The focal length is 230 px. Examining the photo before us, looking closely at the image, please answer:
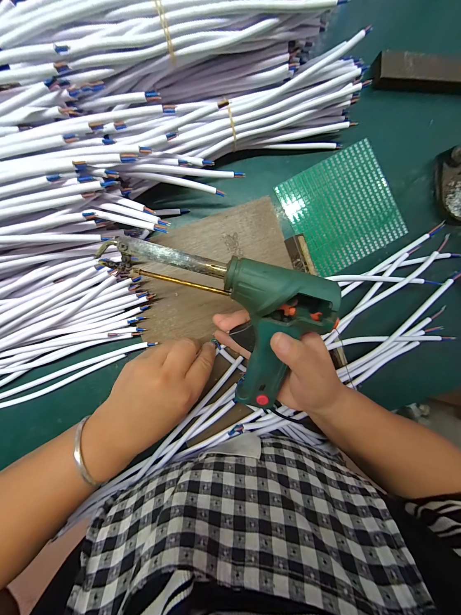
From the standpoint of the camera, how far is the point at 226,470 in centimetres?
19.5

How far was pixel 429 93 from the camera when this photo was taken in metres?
0.285

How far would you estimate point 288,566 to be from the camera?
0.483 ft

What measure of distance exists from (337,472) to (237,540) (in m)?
0.103

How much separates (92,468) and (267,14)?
1.303ft

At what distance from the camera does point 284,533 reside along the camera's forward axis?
0.529 ft

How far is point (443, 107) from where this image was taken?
0.947 feet

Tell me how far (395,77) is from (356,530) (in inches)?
17.78

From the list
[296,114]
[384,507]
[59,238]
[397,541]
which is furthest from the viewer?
[296,114]

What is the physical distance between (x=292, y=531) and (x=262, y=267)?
0.621ft

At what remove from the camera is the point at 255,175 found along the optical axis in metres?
0.279

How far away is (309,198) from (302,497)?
307 millimetres

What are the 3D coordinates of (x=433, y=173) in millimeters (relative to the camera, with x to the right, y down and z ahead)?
(262, -172, 295)

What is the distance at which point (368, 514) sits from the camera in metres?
0.174

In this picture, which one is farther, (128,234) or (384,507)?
(128,234)

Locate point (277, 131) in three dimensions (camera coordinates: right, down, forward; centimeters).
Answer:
(5.2, -19.4, 25.3)

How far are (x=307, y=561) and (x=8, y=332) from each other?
1.090 feet

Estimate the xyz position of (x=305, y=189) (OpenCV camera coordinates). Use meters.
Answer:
(0.093, -0.146, 0.285)

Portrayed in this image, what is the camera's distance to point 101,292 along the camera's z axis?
24.5 centimetres

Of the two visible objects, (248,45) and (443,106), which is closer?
(248,45)

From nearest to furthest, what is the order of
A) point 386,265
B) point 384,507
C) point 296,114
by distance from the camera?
point 384,507 → point 296,114 → point 386,265

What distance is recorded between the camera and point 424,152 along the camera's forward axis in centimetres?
29.9

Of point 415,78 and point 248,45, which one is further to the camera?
point 415,78
